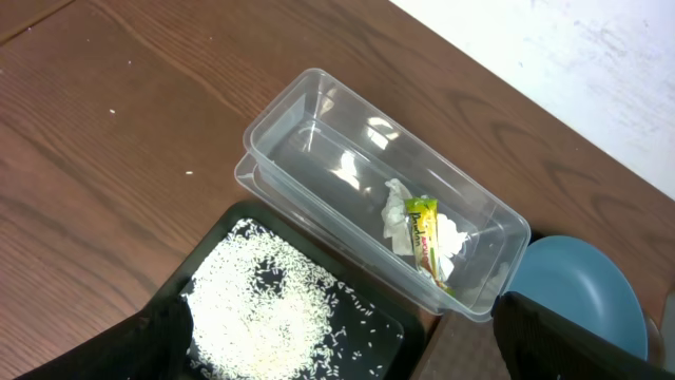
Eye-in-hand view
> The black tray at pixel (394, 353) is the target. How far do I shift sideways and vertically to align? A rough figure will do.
3 in to the right / 11 in down
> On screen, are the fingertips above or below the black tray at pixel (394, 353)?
above
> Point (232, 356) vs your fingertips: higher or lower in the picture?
lower
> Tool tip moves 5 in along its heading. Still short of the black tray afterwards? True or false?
true
